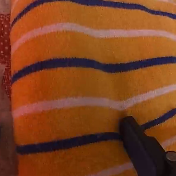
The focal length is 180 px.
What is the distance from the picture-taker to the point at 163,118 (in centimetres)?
11.9

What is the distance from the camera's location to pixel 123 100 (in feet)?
0.342

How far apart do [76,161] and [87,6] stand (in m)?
0.088

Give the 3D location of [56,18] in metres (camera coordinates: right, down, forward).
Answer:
(-0.017, -0.039, 0.096)

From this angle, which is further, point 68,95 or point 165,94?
point 165,94

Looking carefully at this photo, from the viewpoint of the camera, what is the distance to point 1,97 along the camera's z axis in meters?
0.123

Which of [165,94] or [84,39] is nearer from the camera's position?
[84,39]

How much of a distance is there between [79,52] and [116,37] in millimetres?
29

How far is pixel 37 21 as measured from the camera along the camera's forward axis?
0.319ft

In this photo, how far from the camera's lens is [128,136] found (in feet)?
0.310

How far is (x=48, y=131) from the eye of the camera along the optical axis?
0.085 metres

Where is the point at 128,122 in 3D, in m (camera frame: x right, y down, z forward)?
(0.023, 0.019, 0.098)

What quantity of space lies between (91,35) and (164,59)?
0.188ft

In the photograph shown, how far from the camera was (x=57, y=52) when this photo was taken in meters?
0.092

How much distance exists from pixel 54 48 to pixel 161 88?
0.075 meters

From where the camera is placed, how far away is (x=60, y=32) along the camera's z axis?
94 millimetres

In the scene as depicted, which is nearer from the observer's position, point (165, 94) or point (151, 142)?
point (151, 142)
